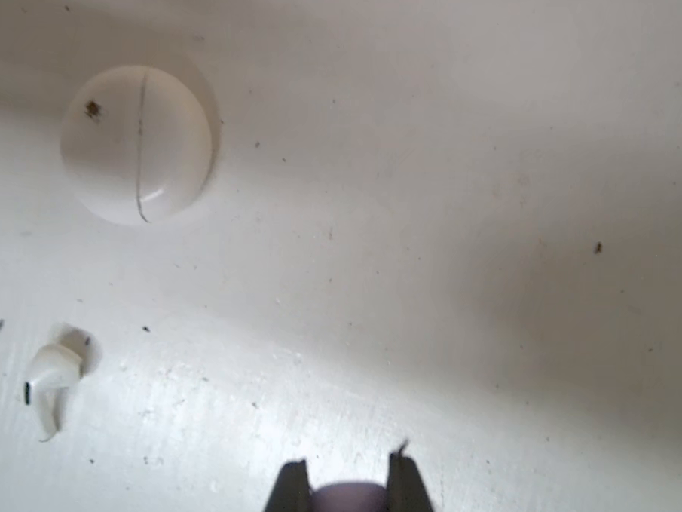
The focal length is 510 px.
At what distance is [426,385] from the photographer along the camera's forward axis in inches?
6.66

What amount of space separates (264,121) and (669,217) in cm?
13.3

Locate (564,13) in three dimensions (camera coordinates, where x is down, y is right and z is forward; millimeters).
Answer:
(-73, 72, 156)

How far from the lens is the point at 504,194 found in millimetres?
162

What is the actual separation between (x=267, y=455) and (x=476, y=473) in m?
0.069

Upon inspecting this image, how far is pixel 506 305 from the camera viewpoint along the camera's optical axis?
0.164 m

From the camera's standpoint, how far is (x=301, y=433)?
0.176m

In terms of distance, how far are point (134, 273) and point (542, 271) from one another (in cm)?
13.8

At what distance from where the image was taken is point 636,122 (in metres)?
0.155

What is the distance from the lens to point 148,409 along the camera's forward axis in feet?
0.603

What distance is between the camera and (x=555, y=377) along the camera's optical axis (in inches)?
6.42

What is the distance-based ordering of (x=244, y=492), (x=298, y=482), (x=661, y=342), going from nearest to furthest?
(x=298, y=482)
(x=661, y=342)
(x=244, y=492)

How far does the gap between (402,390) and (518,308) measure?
4.5 centimetres

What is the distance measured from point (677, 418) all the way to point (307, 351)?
4.54 inches

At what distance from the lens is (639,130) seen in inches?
6.11

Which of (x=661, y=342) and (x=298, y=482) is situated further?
(x=661, y=342)

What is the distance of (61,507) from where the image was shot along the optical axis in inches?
7.51

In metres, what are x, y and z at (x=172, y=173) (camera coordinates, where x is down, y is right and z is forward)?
(-0.025, -0.053, 0.159)

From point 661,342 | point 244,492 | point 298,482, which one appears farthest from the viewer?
point 244,492

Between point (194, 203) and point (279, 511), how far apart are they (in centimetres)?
11.7

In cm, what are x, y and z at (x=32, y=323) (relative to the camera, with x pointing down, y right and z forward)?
(2.2, -11.2, 18.9)

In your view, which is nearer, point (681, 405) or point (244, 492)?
point (681, 405)
